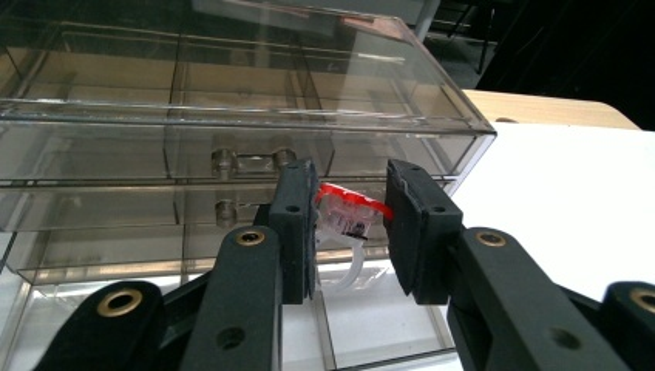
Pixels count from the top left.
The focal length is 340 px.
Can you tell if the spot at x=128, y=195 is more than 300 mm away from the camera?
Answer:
No
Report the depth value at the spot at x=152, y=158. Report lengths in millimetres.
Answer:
135 mm
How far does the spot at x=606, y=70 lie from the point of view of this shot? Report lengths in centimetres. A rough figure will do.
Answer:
100 cm
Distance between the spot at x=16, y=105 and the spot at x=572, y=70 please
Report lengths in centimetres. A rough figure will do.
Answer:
137 cm
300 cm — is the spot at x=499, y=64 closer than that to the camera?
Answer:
Yes
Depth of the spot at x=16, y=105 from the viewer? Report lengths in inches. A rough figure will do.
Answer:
5 in
